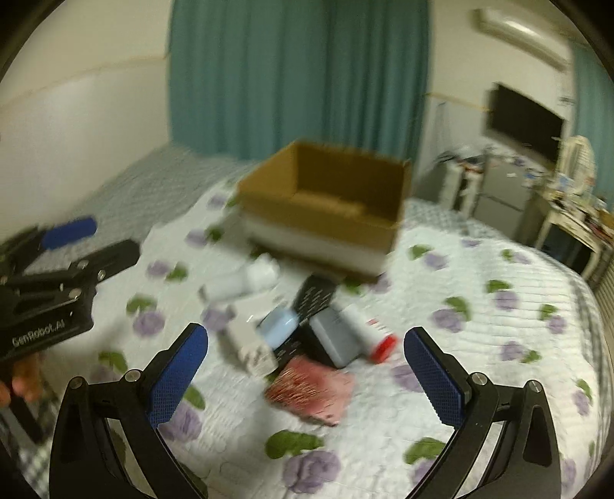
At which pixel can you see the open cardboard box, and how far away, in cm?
x=326, y=200, 45.9cm
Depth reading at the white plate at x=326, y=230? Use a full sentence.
I don't see any white plate in this image.
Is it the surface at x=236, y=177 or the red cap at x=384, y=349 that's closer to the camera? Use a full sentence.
For the surface at x=236, y=177 versus the red cap at x=384, y=349, closer to the camera is the red cap at x=384, y=349.
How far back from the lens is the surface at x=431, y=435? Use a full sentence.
The estimated depth of the surface at x=431, y=435 from the camera is 15.6cm.
